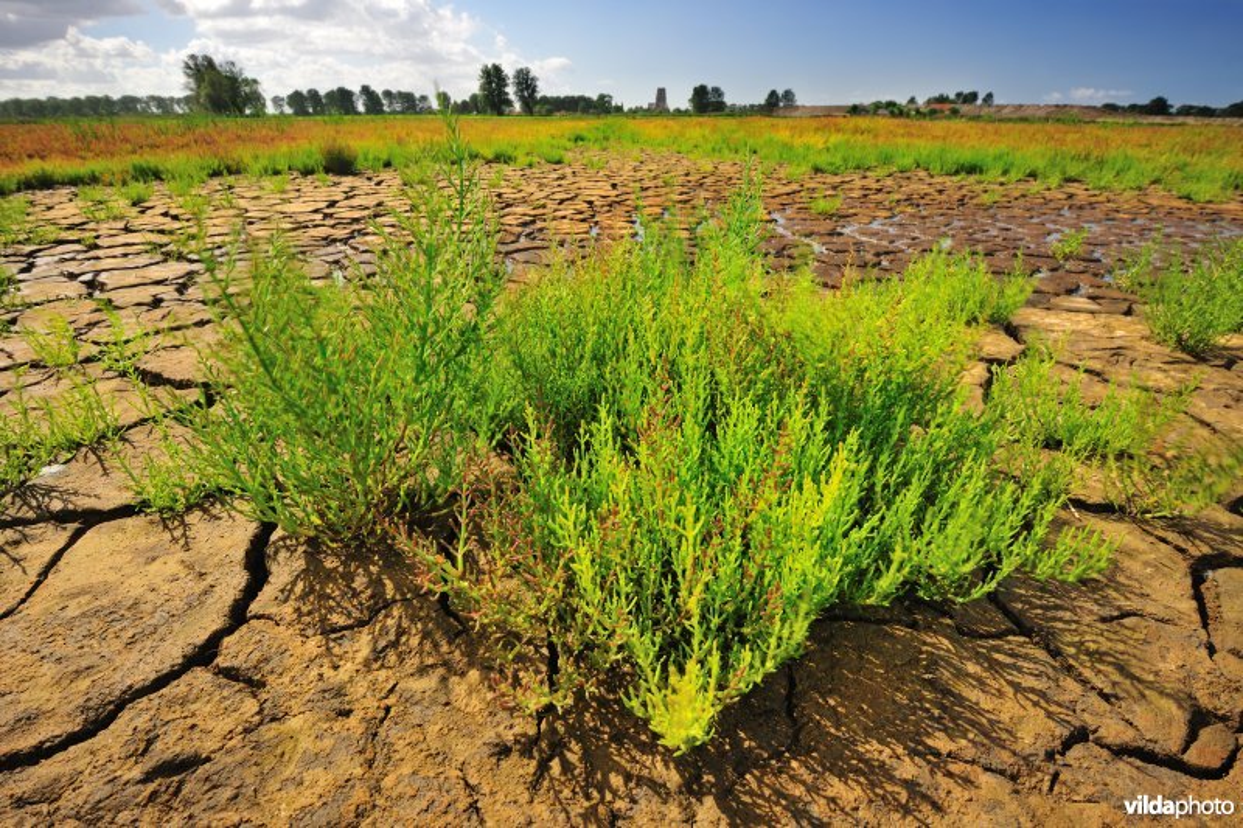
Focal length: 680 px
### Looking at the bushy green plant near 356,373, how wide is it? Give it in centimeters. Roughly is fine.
Something like 29 cm.

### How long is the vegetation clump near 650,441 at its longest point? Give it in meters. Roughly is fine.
0.70 m or so.

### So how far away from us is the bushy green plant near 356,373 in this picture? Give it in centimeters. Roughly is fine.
It's roughly 50 cm from the lens.

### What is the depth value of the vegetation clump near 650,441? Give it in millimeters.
Looks like 481 mm.

